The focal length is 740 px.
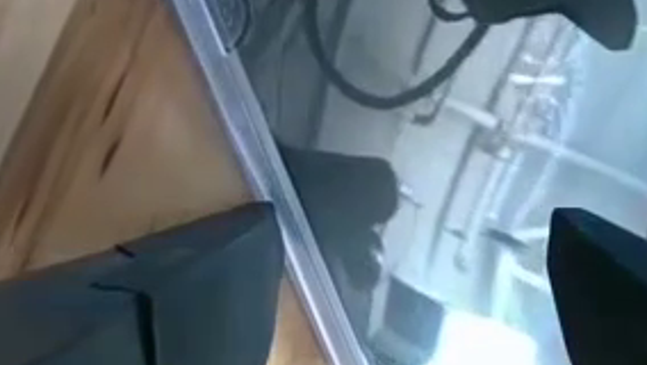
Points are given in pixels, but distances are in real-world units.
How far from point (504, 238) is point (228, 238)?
68 mm

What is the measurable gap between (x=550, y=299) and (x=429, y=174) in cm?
4.8

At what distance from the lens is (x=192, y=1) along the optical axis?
95mm

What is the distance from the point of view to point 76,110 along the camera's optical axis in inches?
3.52

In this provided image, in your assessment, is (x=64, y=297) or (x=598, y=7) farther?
(x=598, y=7)

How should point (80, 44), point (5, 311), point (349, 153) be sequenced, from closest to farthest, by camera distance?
point (5, 311), point (80, 44), point (349, 153)

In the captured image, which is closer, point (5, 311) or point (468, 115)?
point (5, 311)

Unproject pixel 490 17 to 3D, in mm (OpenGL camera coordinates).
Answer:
(29, 29, -126)

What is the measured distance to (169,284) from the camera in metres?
0.074

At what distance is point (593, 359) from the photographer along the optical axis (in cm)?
9.2

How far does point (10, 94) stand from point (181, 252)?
1.03 inches

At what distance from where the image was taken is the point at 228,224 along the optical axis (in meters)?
0.099

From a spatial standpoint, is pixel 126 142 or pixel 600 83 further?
pixel 600 83

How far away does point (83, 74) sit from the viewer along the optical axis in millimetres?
89

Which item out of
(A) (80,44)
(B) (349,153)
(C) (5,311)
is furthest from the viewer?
(B) (349,153)

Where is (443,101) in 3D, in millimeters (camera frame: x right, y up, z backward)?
(20, 14, -124)

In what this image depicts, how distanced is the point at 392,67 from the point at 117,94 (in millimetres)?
45

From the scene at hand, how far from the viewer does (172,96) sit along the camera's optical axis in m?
0.097

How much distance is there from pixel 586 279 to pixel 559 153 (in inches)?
2.24

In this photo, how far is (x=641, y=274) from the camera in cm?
8.1

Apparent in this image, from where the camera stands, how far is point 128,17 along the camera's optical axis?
90 millimetres

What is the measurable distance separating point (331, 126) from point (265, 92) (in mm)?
13

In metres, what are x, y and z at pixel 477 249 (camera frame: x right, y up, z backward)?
(0.029, -0.012, -0.139)
